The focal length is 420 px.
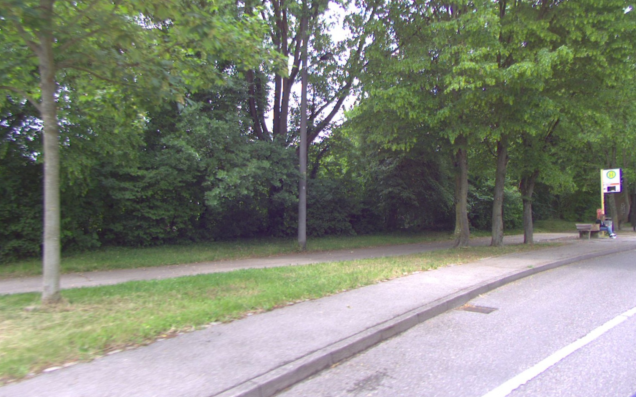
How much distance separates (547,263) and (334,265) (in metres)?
5.31

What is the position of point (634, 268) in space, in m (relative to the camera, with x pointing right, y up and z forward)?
(7.82, -1.69, 10.99)

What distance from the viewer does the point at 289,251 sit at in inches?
621

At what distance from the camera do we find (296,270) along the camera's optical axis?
9.27 m

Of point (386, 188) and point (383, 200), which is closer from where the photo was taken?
point (386, 188)

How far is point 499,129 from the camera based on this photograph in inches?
537

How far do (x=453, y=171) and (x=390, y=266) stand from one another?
19.6ft

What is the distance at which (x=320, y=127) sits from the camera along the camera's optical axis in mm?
20792

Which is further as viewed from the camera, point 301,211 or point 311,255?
point 301,211

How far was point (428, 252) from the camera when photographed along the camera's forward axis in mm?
14350

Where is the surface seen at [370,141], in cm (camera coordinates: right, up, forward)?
(191, 199, 1563)

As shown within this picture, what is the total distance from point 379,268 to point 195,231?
9.87 meters

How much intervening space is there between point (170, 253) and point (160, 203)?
1.98 metres

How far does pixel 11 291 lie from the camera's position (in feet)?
24.8

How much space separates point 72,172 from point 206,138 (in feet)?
16.9

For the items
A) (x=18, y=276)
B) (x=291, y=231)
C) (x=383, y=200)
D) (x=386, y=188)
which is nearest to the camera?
(x=18, y=276)

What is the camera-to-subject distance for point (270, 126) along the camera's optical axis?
23.1 m

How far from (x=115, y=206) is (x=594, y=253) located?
1577cm

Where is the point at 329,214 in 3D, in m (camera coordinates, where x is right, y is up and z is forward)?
(0.52, -0.78, 20.71)

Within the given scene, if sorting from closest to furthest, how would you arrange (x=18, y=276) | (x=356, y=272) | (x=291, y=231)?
(x=356, y=272)
(x=18, y=276)
(x=291, y=231)

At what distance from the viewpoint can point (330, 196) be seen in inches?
778

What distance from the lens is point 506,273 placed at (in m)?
9.11

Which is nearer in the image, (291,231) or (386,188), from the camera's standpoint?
(291,231)
